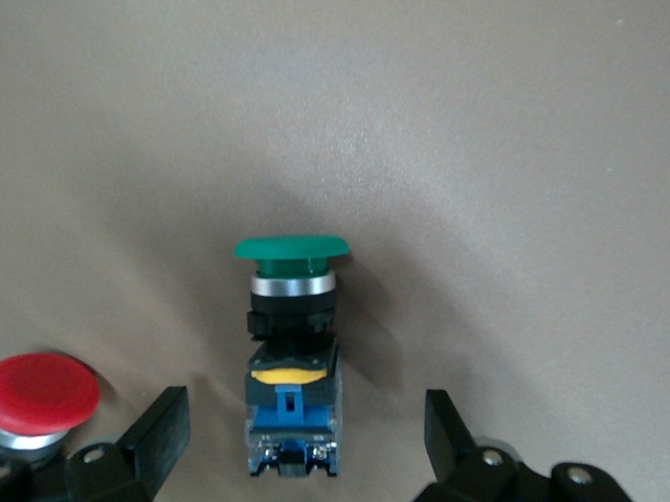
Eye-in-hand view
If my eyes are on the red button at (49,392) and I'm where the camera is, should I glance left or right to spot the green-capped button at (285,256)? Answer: right
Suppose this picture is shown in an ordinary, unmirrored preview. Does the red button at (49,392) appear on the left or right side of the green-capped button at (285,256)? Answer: left
